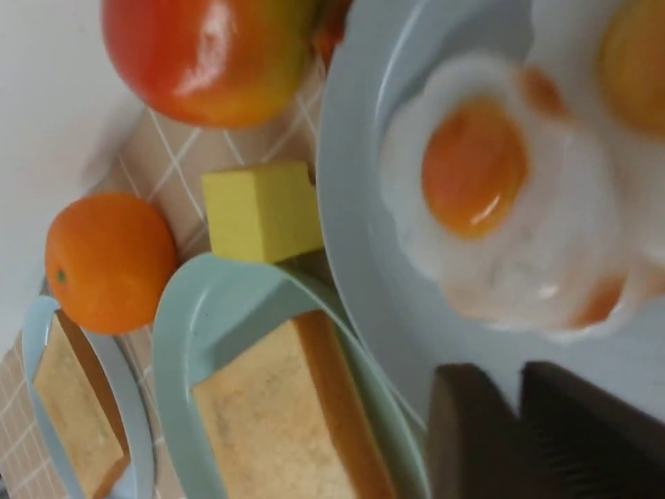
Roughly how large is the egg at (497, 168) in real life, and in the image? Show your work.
True size ≈ 7.5 cm
Endpoints: (483, 52), (518, 330)
Size in pixels = √((518 − 483)² + (330 − 52)²) = 280 px
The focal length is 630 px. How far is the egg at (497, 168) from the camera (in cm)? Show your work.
Depth = focal length × true size ÷ size in pixels = 630 × 7.5 ÷ 280 = 16.9 cm
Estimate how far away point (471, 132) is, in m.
0.166
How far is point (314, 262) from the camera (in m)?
0.251
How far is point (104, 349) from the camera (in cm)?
41.3
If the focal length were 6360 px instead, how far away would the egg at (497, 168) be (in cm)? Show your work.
Depth = focal length × true size ÷ size in pixels = 6360 × 7.5 ÷ 280 = 170.4 cm
